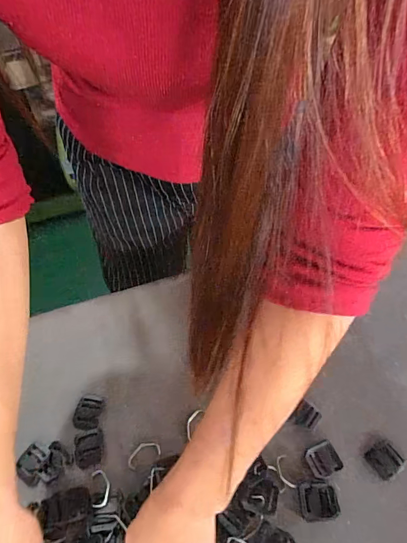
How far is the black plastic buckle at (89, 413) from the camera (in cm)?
41.8
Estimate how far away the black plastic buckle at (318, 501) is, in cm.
35.9
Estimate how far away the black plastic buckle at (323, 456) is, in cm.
38.0
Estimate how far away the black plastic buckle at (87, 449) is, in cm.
39.7
